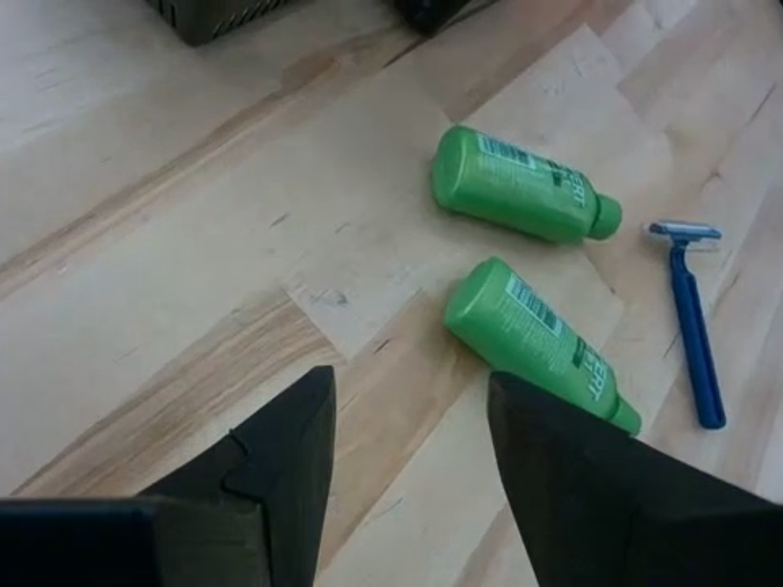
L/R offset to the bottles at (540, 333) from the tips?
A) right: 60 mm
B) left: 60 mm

A

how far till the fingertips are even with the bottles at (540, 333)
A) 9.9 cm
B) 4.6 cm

A

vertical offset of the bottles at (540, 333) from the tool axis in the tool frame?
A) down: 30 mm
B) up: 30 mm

A

